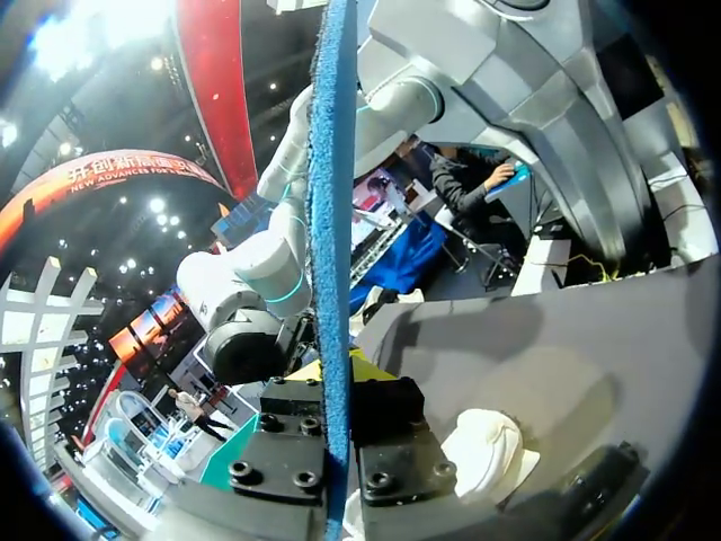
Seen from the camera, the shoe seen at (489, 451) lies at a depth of 0.14 meters.
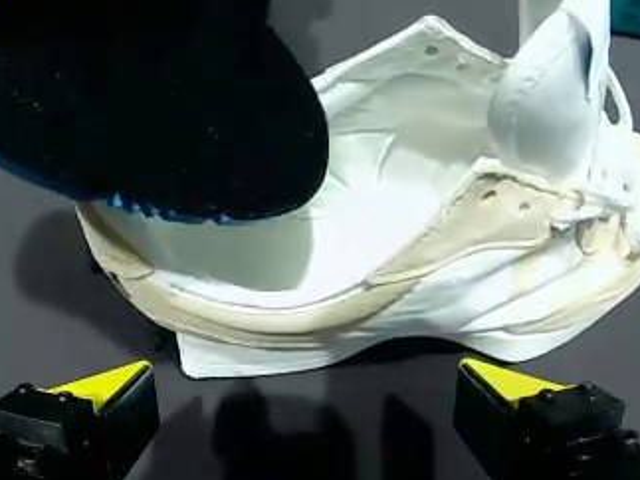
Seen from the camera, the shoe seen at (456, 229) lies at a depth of 0.11 meters.
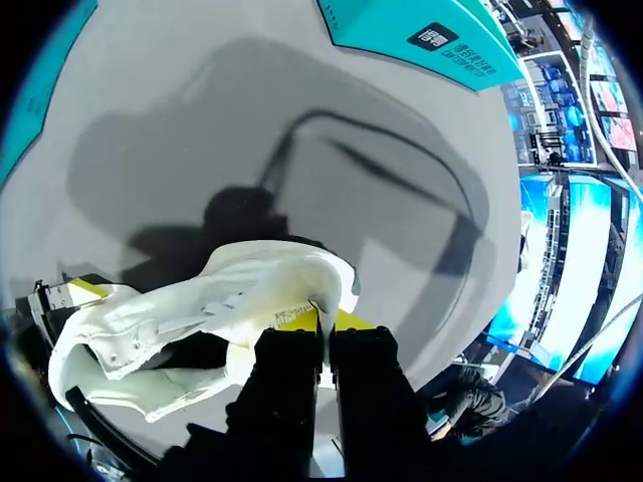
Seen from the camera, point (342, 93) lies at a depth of 0.19 meters.
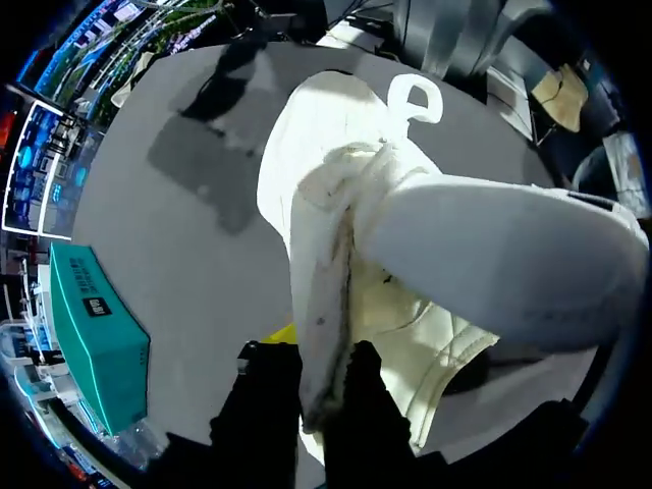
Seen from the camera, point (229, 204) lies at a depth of 0.26 meters.
